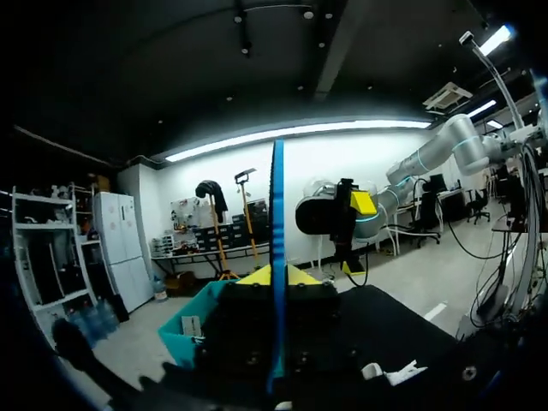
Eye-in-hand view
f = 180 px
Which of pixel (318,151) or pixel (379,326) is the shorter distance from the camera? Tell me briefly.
That's pixel (379,326).
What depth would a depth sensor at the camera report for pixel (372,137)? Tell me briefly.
That's 3.37 m.
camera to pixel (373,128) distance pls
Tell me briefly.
3.31 m from the camera.
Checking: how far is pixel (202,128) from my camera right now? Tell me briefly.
3.16 m, roughly.
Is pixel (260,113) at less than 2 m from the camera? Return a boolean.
false
